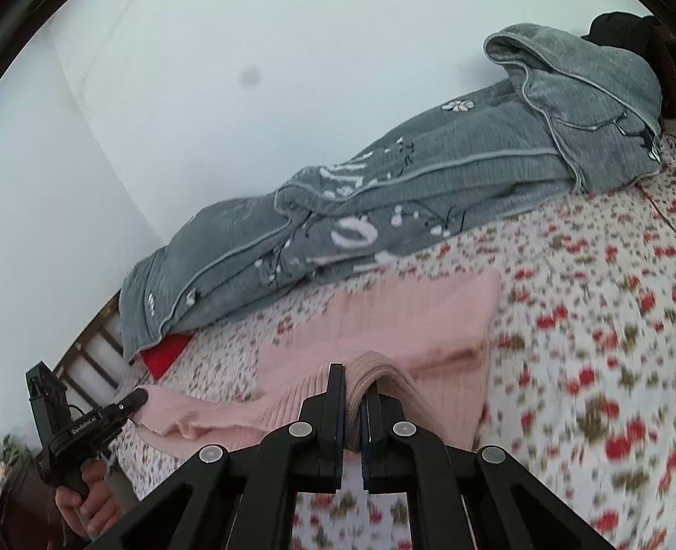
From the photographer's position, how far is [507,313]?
29.7 cm

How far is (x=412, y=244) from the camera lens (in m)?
0.550

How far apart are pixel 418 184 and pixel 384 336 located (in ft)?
0.978

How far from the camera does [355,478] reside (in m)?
0.232

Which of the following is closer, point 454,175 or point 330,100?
point 454,175

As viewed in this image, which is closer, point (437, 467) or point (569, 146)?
point (437, 467)

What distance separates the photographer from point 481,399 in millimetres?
226

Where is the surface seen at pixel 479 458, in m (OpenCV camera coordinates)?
(0.037, 0.048, 0.058)

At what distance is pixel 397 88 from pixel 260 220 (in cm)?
53.9

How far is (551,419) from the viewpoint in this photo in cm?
16.4

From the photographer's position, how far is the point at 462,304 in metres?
0.329

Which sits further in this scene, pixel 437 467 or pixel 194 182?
pixel 194 182

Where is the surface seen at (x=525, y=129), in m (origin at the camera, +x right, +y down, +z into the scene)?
(0.334, -0.275, 0.392)

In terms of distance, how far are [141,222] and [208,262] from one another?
83.7 cm

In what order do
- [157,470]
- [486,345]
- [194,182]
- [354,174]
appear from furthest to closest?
[194,182] > [354,174] > [157,470] > [486,345]

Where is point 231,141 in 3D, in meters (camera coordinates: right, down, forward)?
(-0.384, -0.481, 0.902)

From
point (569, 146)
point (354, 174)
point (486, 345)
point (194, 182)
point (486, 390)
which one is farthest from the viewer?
point (194, 182)

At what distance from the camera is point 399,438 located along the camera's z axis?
7.1 centimetres

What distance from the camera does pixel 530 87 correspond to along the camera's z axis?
0.368 m

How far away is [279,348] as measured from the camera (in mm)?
502

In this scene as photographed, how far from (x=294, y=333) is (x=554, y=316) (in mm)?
437

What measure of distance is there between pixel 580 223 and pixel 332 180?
58.0cm

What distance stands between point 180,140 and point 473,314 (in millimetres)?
1174
